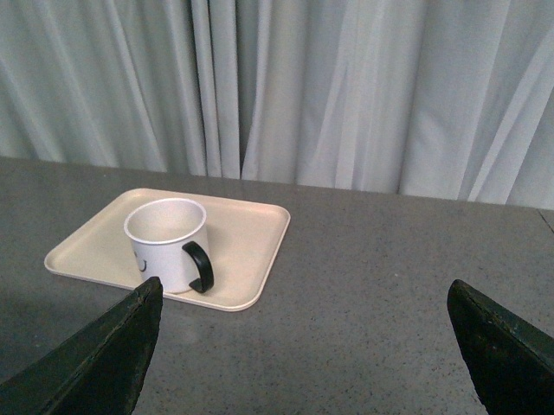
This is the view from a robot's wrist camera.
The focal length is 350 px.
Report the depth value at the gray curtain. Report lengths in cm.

49.1 cm.

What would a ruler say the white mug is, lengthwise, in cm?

11.8 cm.

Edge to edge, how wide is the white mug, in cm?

8.2 cm.

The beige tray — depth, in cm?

51.3 cm.

